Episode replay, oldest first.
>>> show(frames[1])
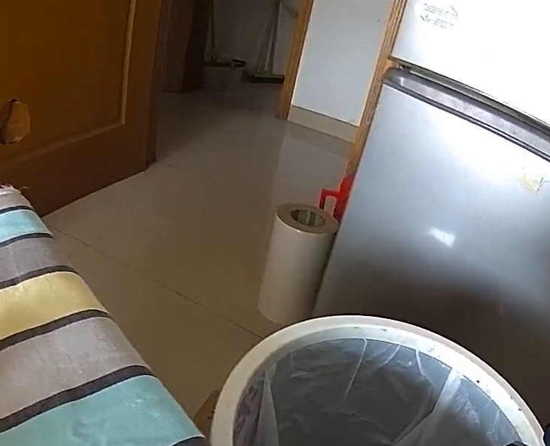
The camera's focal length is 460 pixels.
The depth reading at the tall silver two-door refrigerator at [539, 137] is 20.1 inches.
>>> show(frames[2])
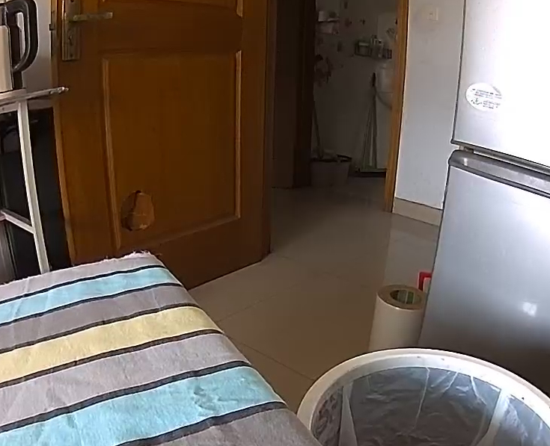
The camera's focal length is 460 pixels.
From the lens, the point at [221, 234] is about 64.1 inches away.
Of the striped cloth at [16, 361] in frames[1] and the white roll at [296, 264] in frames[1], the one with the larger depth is the white roll.
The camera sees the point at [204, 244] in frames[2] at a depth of 62.1 inches.
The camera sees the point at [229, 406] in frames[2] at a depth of 10.5 inches.
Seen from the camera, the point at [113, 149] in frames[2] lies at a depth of 49.0 inches.
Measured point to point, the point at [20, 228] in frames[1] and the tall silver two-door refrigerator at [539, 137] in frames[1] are 22.3 inches apart.
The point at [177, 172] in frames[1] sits 66.1 inches from the camera.
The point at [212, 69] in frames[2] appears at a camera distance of 56.8 inches.
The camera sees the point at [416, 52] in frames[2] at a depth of 92.9 inches.
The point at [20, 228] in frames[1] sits 12.1 inches from the camera.
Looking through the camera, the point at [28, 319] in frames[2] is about 14.6 inches away.
